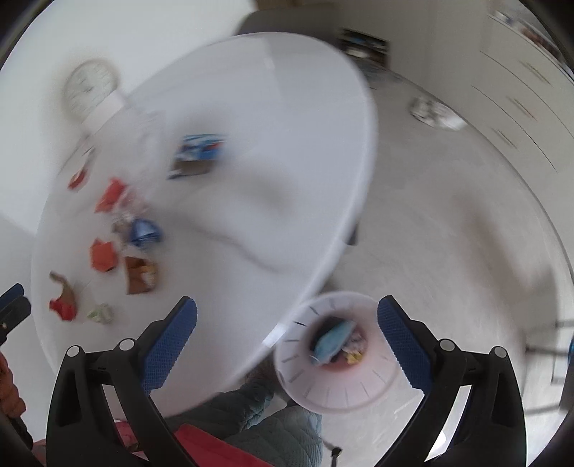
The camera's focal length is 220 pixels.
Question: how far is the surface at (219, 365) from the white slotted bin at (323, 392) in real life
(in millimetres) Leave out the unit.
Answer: 342

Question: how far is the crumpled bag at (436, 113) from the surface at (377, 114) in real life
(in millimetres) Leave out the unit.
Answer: 437

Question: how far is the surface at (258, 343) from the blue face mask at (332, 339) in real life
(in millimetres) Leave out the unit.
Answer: 410

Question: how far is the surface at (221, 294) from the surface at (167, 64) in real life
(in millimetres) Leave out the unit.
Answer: 947

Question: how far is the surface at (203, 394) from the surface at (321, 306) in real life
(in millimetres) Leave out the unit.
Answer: 334

